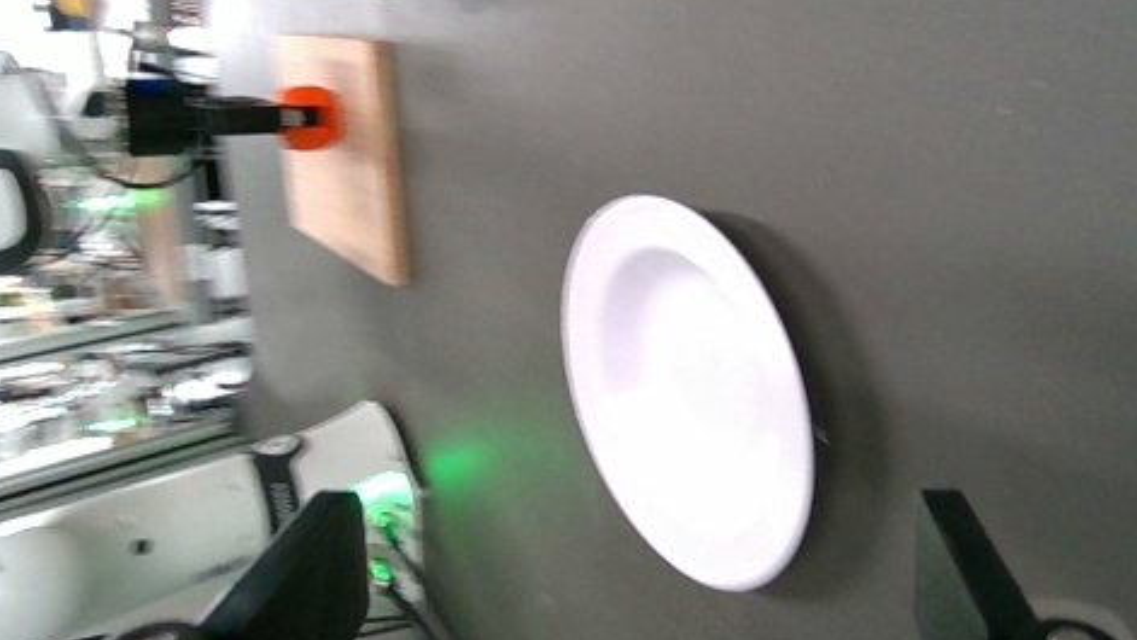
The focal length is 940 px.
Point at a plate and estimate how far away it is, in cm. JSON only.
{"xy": [679, 356], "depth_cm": 54.8}
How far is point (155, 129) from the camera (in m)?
0.796
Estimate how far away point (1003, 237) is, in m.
0.373
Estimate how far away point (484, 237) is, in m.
0.762
